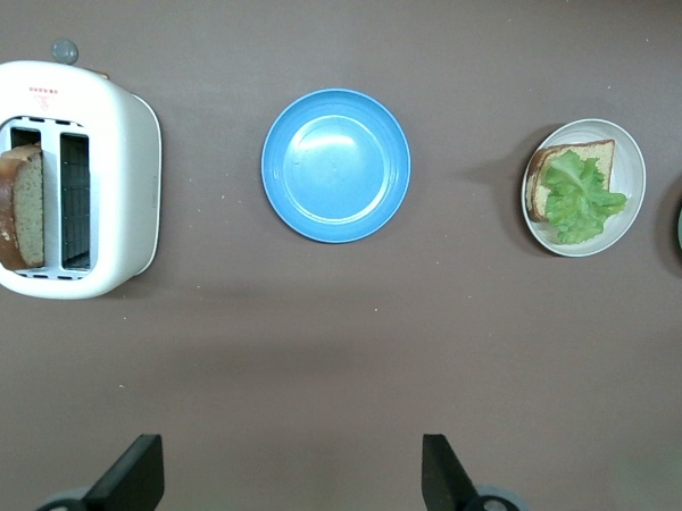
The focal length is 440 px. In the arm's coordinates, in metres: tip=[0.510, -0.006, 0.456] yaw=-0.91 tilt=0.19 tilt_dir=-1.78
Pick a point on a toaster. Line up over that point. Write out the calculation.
Toaster: pixel (97, 133)
Where the gripper would land: (272, 245)
Gap right in the image: about -0.158 m
Gap up in the image: about 0.138 m
Image right, in the arm's axes = (cos(yaw), sin(yaw)) = (cos(-0.91), sin(-0.91)) = (0.614, -0.790)
Image up, in the arm's axes = (-sin(yaw), cos(yaw)) = (0.790, 0.614)
Move = gap right * image right + gap up * image up = -0.158 * (0.614, -0.790) + 0.138 * (0.790, 0.614) = (0.012, 0.210) m
Goal = tip + move = (0.510, -0.006) + (0.012, 0.210) = (0.522, 0.204) m
Length of the move = sqrt(0.012^2 + 0.210^2) = 0.210 m
Lined up before moving (within 0.02 m)? 0.210 >= 0.02, so no
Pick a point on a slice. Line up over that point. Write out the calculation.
Slice: pixel (14, 184)
Where the gripper would land: (272, 245)
Gap right in the image: about -0.210 m
Gap up in the image: about 0.095 m
Image right, in the arm's axes = (cos(yaw), sin(yaw)) = (cos(-0.91), sin(-0.91)) = (0.614, -0.790)
Image up, in the arm's axes = (-sin(yaw), cos(yaw)) = (0.790, 0.614)
Move = gap right * image right + gap up * image up = -0.210 * (0.614, -0.790) + 0.095 * (0.790, 0.614) = (-0.054, 0.224) m
Goal = tip + move = (0.510, -0.006) + (-0.054, 0.224) = (0.456, 0.218) m
Length of the move = sqrt((-0.054)^2 + 0.224^2) = 0.230 m
Lined up before moving (within 0.02 m)? 0.230 >= 0.02, so no
